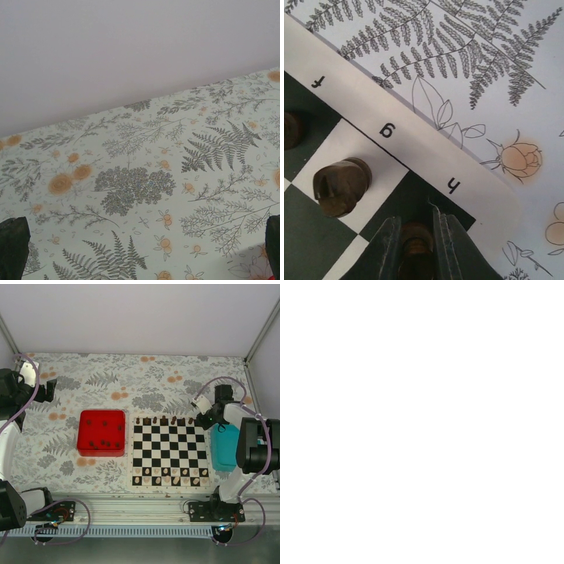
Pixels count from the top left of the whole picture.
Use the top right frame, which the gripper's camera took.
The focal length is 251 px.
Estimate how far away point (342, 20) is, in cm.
11.1
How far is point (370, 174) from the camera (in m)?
0.11
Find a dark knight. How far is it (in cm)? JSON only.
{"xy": [340, 185], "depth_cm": 7.6}
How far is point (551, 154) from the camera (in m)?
0.12
